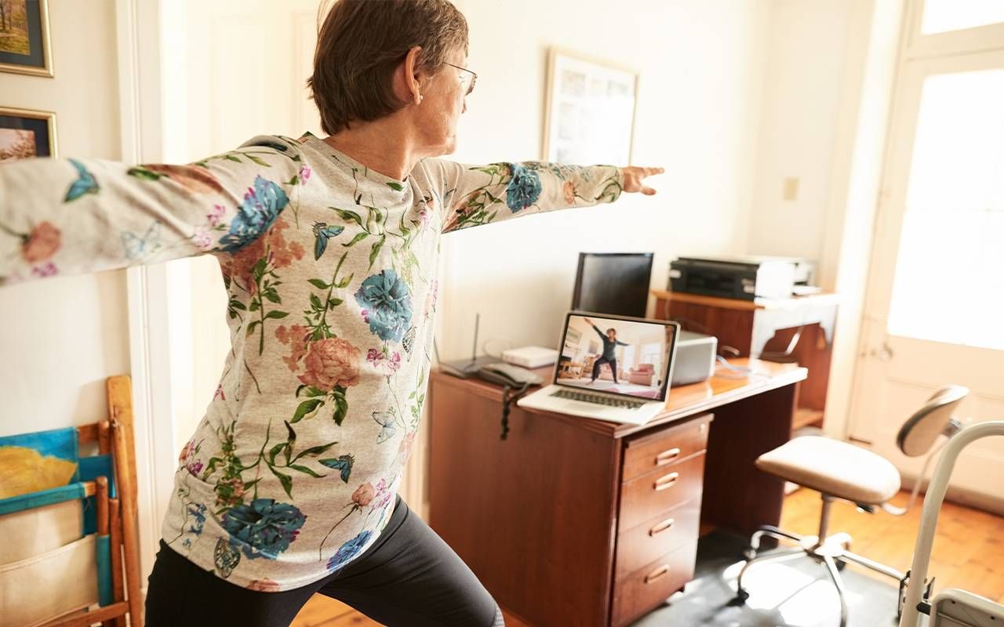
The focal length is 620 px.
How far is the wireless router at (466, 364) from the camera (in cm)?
221.1
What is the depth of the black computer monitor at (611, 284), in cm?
249.0
